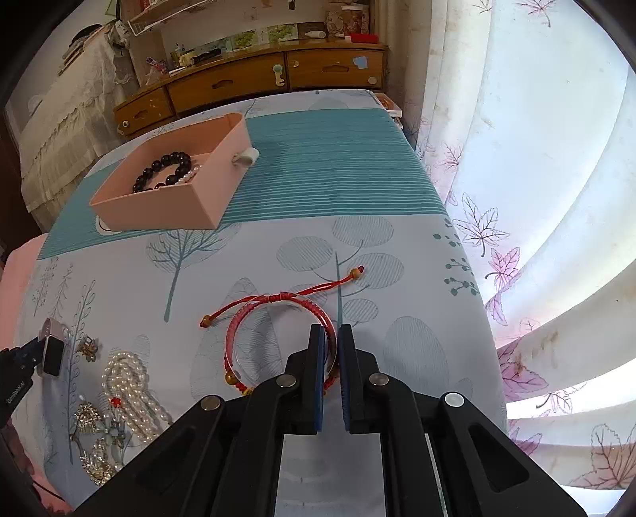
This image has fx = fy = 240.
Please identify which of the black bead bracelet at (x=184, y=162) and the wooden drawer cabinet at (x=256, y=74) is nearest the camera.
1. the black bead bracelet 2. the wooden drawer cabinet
1
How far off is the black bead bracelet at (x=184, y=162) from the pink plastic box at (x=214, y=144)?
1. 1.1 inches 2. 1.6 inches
2
